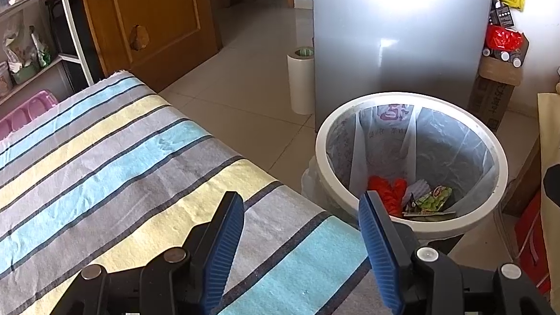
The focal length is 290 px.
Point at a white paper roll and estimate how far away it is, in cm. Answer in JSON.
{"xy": [302, 57], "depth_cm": 107.7}
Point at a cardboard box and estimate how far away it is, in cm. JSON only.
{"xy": [499, 77], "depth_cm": 89.8}
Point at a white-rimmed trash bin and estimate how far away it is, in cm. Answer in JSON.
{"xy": [411, 137], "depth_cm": 45.1}
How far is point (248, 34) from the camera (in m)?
2.074
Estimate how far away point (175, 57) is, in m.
1.472
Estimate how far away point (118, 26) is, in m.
1.096
